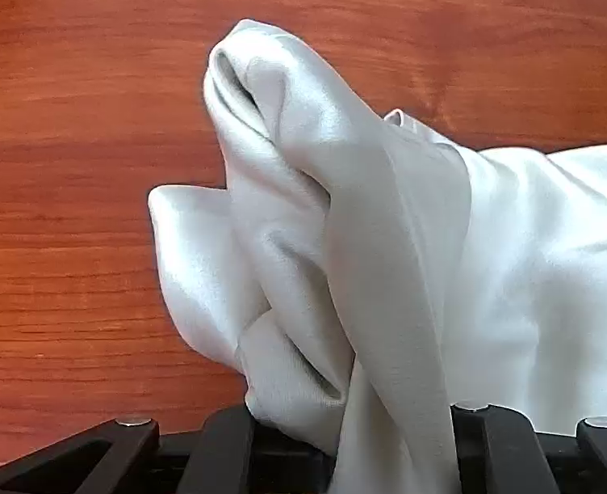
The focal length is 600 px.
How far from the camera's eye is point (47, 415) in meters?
0.248

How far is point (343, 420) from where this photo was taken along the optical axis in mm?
93

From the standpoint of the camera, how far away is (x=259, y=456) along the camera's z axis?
94 millimetres

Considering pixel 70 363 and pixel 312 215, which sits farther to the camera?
pixel 70 363

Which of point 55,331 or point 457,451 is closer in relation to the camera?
point 457,451

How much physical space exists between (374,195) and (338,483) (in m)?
0.047

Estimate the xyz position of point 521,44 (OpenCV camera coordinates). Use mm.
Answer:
(134, -127, 345)

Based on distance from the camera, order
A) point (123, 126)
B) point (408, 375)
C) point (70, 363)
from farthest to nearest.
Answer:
1. point (123, 126)
2. point (70, 363)
3. point (408, 375)

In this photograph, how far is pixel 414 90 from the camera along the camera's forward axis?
32.5cm

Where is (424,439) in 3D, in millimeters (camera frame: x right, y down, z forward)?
(18, 30, 89)

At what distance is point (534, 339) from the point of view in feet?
0.493

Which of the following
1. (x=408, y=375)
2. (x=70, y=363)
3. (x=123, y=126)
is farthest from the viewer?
(x=123, y=126)

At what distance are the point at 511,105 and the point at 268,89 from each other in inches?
10.20

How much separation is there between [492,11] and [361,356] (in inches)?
12.97

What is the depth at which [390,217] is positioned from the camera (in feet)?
0.318

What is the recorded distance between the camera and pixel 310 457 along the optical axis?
0.093 meters

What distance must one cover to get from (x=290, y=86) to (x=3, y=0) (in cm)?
33.6

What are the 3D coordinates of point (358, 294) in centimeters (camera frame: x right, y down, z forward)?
(0.9, 0.7, 9.4)

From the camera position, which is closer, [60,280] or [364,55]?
[60,280]

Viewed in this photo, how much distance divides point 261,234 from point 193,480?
4.1cm

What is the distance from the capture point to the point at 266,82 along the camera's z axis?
10.5cm

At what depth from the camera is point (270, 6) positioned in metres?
0.344
